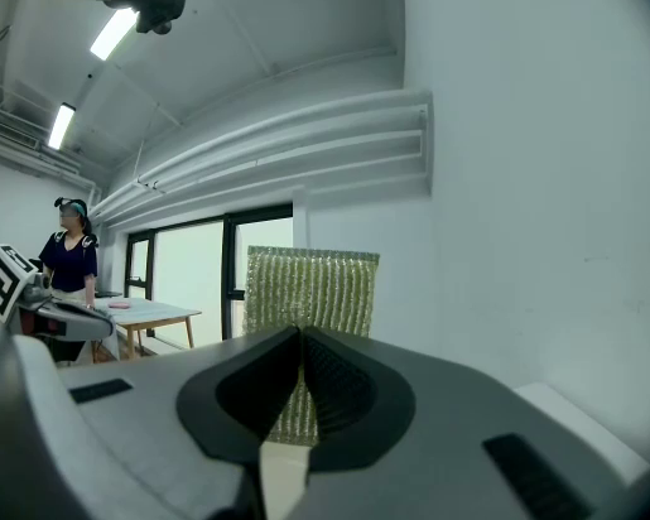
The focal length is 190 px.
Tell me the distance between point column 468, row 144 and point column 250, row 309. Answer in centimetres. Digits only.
96.5
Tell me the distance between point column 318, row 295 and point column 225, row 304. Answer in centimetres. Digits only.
201.7
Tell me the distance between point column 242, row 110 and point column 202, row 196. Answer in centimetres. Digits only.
103.4
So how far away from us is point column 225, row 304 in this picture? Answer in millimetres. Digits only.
1809
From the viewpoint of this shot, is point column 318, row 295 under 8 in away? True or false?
True.
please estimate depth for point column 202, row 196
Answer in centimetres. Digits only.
173.4
